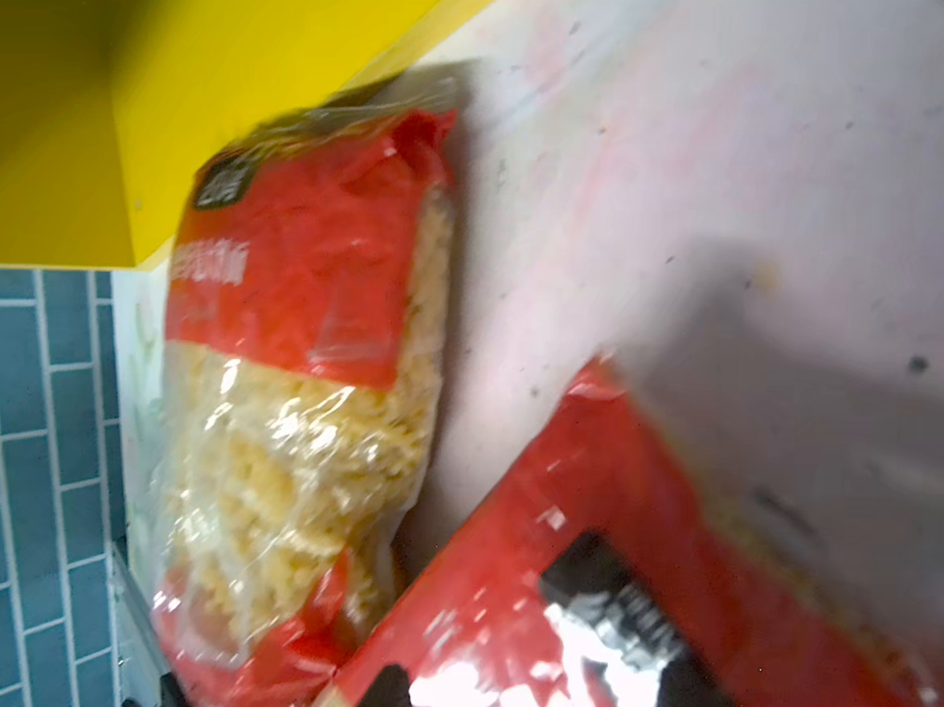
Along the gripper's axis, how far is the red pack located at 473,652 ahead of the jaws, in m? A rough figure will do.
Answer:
approx. 0.02m
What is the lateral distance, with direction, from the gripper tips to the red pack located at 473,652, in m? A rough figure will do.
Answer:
left: 0.01m
